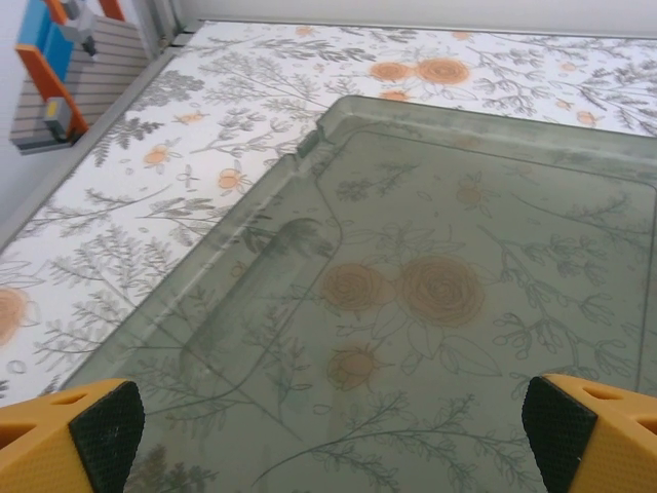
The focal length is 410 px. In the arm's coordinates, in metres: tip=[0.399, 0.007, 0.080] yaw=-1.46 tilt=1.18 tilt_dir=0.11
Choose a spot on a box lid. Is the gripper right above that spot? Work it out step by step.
Box lid: pixel (431, 288)
Where the gripper would land: (336, 471)
Error right in the picture ≈ 0.047 m
Error up in the picture ≈ 0.076 m
Picture right, in the arm's axes = (cos(yaw), sin(yaw)) = (cos(-1.46), sin(-1.46)) = (0.111, -0.994)
Picture up, in the arm's axes = (-sin(yaw), cos(yaw)) = (0.994, 0.111)
Move = error right × picture right + error up × picture up = 0.047 × (0.111, -0.994) + 0.076 × (0.994, 0.111) = (0.081, -0.038) m
Goal = tip + move = (0.399, 0.007) + (0.081, -0.038) = (0.480, -0.031) m
Distance to move = √(0.081² + (-0.038)²) = 0.089 m
Lined up (within 0.02 m)? 0.089 ≥ 0.02, so no
